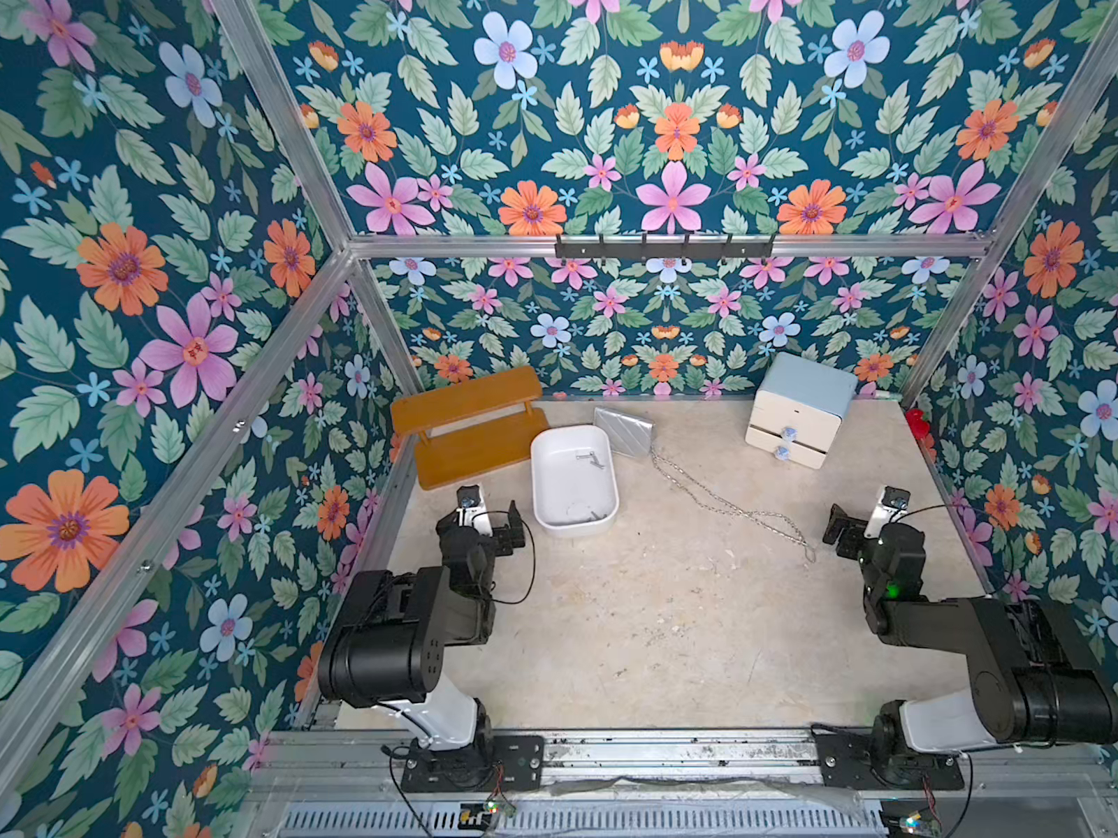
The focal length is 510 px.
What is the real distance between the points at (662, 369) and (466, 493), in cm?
58.1
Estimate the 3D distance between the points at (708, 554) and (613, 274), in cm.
57.9
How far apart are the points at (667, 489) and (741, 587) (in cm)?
25.0
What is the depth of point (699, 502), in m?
1.043
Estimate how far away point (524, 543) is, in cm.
89.4
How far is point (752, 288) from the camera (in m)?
1.045
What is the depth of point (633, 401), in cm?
124.3
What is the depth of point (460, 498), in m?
0.798
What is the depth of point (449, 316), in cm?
108.2
